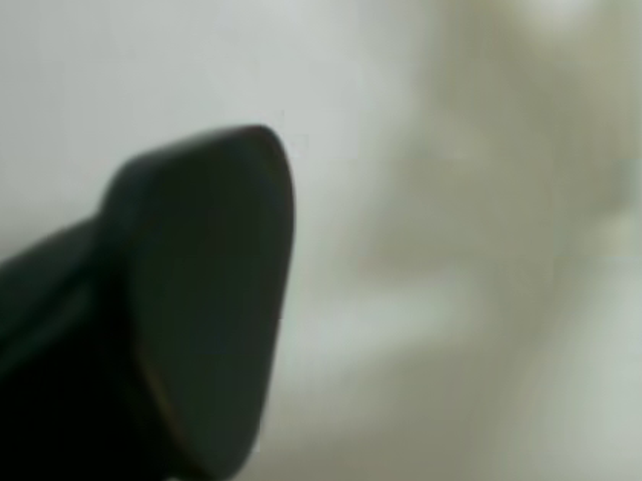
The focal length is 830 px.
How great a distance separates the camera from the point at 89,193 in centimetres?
25.9

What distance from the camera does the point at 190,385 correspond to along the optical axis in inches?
3.56

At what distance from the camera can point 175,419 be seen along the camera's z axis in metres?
0.088

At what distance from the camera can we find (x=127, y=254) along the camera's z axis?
0.274ft

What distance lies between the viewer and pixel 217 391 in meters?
0.095

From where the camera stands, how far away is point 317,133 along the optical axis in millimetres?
218

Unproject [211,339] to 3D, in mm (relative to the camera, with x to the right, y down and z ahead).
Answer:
(-11, 10, 94)

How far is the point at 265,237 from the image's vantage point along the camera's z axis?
4.16 inches

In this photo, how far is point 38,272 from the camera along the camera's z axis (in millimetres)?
85

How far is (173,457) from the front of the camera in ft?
0.294

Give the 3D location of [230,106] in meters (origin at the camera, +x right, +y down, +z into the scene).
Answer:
(-0.021, -0.034, 0.225)
